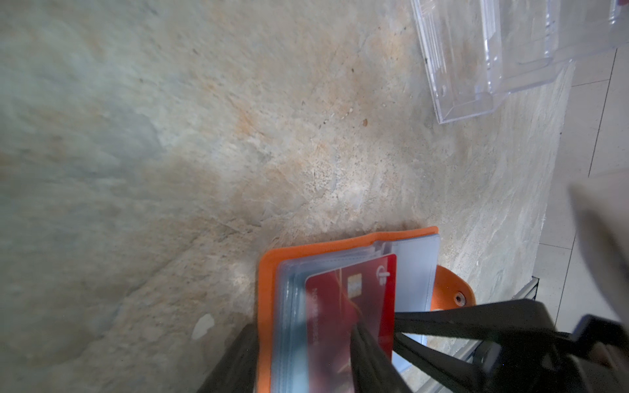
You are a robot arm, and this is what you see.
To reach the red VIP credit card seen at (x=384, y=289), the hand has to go right.
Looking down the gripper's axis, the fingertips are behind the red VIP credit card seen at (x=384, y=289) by 25 millimetres.
